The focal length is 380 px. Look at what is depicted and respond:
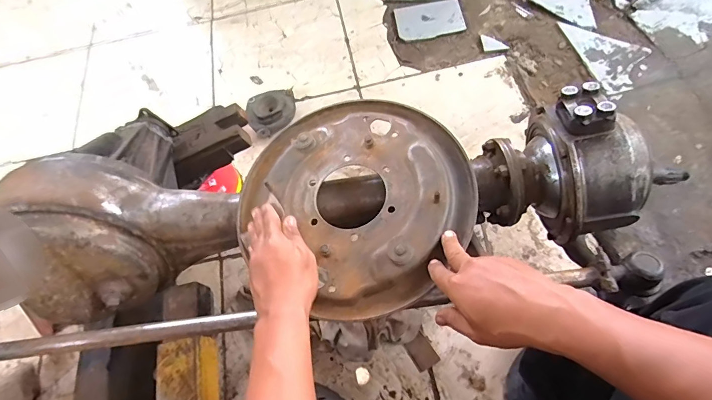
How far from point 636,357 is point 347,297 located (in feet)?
0.879

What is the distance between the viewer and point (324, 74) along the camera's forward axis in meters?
1.030

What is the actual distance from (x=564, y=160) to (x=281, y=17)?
958 millimetres

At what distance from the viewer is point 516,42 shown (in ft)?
3.298

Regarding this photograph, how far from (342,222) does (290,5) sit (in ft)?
2.919

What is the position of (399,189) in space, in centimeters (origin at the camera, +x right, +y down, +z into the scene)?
(5.5, -1.3, 47.3)

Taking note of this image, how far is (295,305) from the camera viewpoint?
0.371m

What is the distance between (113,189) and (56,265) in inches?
4.44

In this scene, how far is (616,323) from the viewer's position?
0.892 feet

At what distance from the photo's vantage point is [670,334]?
265 millimetres

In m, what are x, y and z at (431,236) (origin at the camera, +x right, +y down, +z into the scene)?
(0.088, 0.042, 0.432)

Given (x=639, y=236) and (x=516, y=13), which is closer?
(x=639, y=236)

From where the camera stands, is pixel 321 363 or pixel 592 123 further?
pixel 321 363

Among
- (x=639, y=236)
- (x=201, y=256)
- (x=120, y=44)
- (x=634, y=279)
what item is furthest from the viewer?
(x=120, y=44)

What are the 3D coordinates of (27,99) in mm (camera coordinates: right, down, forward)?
(-914, -279, 1056)

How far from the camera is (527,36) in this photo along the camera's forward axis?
1.003 meters

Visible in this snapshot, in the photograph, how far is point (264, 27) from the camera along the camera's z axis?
1.112m

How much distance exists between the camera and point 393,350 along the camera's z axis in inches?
28.74

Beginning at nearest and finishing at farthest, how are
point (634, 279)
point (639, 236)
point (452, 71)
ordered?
1. point (634, 279)
2. point (639, 236)
3. point (452, 71)

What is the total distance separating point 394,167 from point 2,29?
1.423 metres

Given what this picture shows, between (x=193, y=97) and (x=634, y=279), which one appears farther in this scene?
(x=193, y=97)

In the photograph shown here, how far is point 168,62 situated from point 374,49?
0.597 meters

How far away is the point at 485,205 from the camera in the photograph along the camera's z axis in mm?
528
